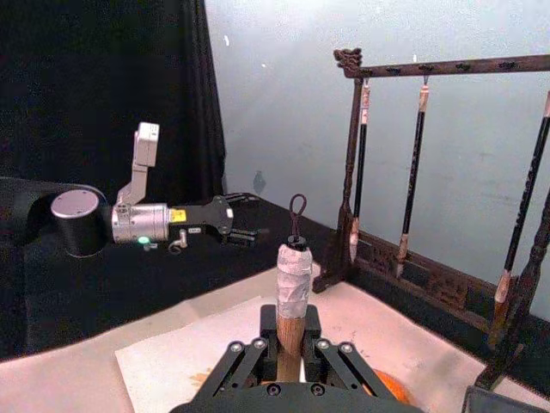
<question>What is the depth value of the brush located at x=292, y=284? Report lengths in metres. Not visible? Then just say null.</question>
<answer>0.130m.</answer>
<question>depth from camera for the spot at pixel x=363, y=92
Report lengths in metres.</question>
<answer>0.452m.</answer>
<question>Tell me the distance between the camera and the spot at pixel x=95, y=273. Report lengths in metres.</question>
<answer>0.637m.</answer>
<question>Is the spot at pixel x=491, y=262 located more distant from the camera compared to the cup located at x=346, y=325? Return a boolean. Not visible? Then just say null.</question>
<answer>null</answer>
